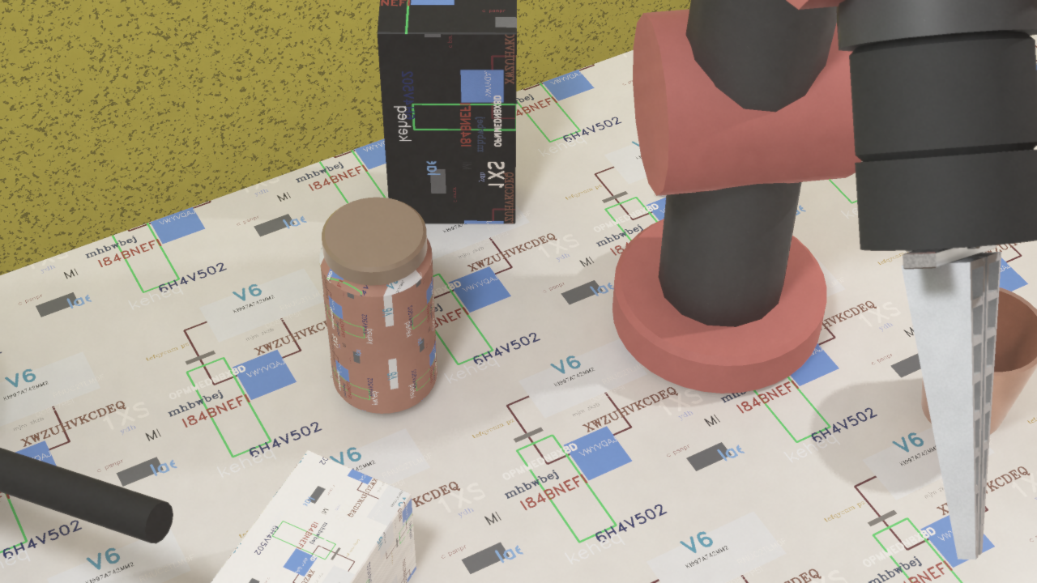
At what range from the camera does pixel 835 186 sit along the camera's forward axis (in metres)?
1.23

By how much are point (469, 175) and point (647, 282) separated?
0.15 metres

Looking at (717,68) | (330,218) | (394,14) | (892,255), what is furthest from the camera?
(892,255)

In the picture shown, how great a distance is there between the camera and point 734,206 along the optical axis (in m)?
1.01

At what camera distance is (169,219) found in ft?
3.94

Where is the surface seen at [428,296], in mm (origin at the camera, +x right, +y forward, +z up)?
(-54, 1031, -3)

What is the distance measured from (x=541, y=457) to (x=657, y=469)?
2.81 inches

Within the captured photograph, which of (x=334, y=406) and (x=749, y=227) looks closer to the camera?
(x=749, y=227)

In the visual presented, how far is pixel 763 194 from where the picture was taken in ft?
3.31

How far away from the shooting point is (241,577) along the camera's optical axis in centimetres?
91.5

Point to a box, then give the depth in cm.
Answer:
[450,107], 112.1 cm

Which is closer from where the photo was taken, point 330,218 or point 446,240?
point 330,218

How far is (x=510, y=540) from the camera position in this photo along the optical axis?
1.02 metres

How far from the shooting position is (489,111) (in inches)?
44.25

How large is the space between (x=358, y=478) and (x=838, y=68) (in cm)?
35.0

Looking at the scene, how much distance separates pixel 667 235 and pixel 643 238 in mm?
68

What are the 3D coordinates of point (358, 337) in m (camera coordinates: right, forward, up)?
(-0.095, 1.029, -0.027)

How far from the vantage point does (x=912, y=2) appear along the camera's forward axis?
655 millimetres
